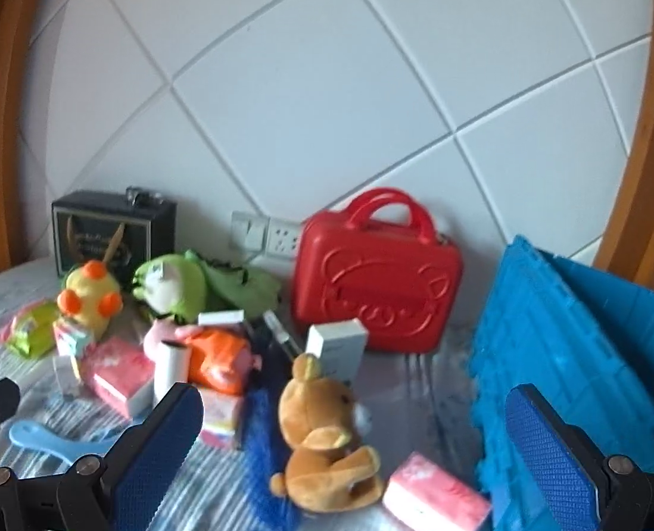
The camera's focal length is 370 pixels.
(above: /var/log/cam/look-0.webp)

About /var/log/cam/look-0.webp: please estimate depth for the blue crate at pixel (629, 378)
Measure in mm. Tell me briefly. Around 183 millimetres.
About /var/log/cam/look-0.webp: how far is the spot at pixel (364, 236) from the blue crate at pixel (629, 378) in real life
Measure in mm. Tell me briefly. About 453 millimetres, straight-line.
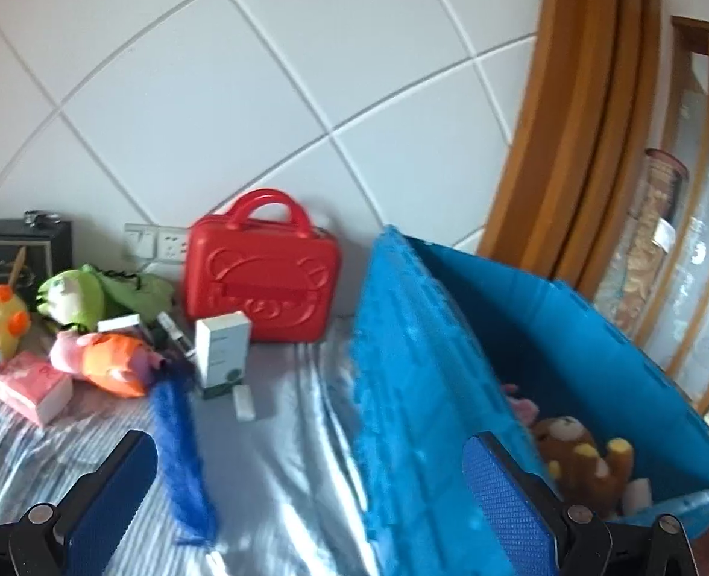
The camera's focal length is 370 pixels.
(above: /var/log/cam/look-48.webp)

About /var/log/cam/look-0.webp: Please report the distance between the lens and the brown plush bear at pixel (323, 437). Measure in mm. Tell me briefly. 348 millimetres, roughly.
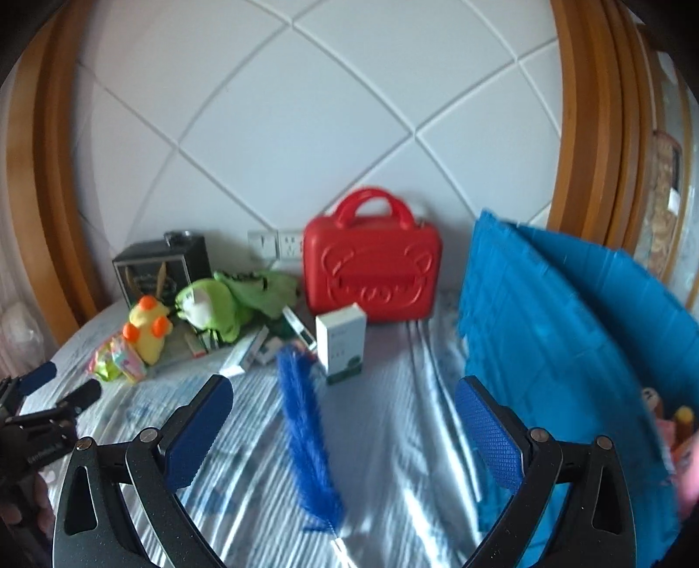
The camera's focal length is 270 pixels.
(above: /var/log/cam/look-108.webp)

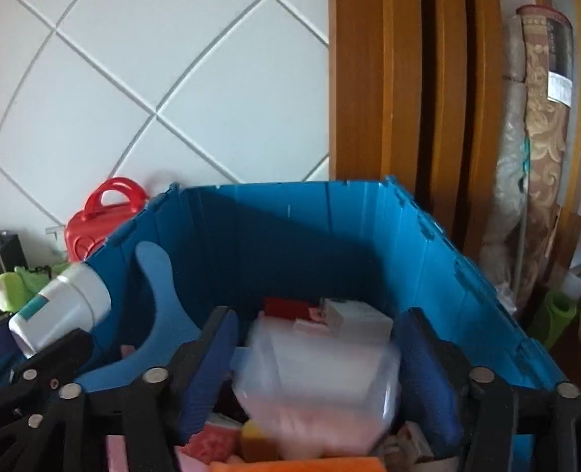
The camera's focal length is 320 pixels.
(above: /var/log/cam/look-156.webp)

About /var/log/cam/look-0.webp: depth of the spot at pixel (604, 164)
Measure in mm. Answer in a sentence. It's 667 millimetres away.
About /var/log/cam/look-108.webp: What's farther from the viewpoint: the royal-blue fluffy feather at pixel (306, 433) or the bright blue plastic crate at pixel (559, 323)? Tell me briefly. The royal-blue fluffy feather, I'd say.
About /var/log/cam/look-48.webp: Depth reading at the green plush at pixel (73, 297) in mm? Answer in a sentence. It's about 462 millimetres away.
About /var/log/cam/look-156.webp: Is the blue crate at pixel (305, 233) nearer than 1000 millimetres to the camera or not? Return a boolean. True
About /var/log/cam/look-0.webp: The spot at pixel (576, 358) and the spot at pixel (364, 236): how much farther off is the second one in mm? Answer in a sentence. It's 347 millimetres farther away.
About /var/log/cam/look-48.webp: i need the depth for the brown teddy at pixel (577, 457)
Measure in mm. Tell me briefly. 319 millimetres from the camera.
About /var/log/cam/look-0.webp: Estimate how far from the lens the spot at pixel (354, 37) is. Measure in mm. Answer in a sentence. It's 603 millimetres away.
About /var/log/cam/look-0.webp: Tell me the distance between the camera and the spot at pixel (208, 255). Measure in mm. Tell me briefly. Depth: 784 millimetres.
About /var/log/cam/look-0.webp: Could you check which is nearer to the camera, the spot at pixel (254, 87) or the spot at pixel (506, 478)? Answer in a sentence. The nearer one is the spot at pixel (506, 478).
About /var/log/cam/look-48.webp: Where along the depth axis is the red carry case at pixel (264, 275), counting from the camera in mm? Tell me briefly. Approximately 654 millimetres.
